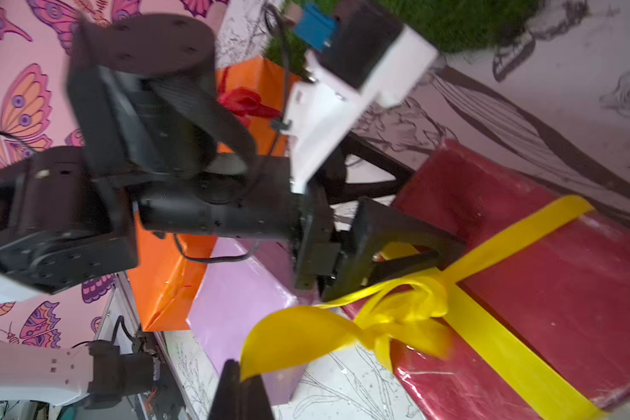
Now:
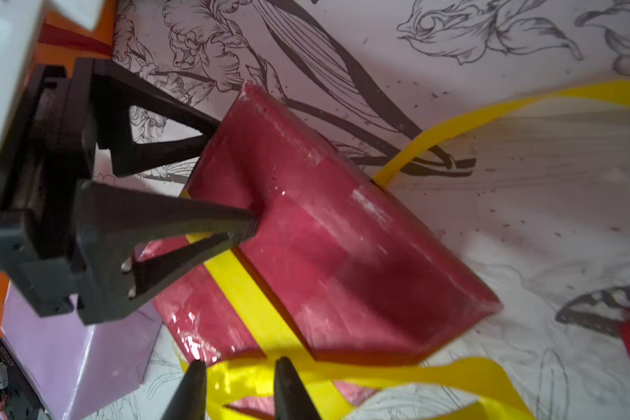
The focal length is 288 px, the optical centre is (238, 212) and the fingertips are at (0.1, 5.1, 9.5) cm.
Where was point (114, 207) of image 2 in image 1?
[384, 212]
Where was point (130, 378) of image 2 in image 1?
[286, 389]
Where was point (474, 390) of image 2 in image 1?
out of view
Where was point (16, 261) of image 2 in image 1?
[313, 240]
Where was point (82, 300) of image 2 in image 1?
[331, 281]
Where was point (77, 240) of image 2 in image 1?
[354, 231]
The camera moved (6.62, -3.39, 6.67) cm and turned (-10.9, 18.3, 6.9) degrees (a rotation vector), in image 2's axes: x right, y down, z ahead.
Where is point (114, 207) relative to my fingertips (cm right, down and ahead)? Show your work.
Match in image 1: (384, 212)
Lens distortion: small
Corrected for the turn = (384, 212) rotated by (10.9, -18.3, -6.9) degrees = (279, 148)
Disparity in x = 279 − 114 = 165 px
Pixels from centre = 279 − 238 = 41 px
Depth = (focal length × move right − pixels from centre × move ahead) ÷ disparity = (288 × 6.62 − 41 × 6.67) ÷ 165 = (1906.56 − 273.47) ÷ 165 = 1633.09 ÷ 165 = 9.9 cm
Right of the camera = (x − centre x) × depth ÷ focal length = (114 − 238) × 9.9 ÷ 288 = -4.3 cm
Down from the camera = (y − centre y) × depth ÷ focal length = (207 − 212) × 9.9 ÷ 288 = -0.2 cm
From the fingertips = (right, down, depth) − fingertips = (-4.3, -0.2, 9.9) − (0.1, 5.1, 9.5) = (-4.4, -5.3, 0.4) cm
If I closed now, would that point be between the fingertips? no
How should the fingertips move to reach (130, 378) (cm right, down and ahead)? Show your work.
Match in image 1: (286, 389)
Lens distortion: small
Corrected for the turn = (286, 389) rotated by (10.9, -18.3, -6.9) degrees = (209, 318)
Disparity in x = 209 − 130 = 79 px
Pixels from centre = 209 − 238 = -29 px
Depth = (focal length × move right − pixels from centre × move ahead) ÷ disparity = (288 × 6.62 − (-29) × 6.67) ÷ 79 = (1906.56 − (-193.43)) ÷ 79 = 2099.99 ÷ 79 = 26.6 cm
Right of the camera ≈ -9.9 cm
Down from the camera ≈ 14.3 cm
From the fingertips = (right, down, depth) − fingertips = (-9.9, 14.3, 26.6) − (0.1, 5.1, 9.5) = (-10.0, 9.2, 17.1) cm
If I closed now, would that point be between the fingertips? no
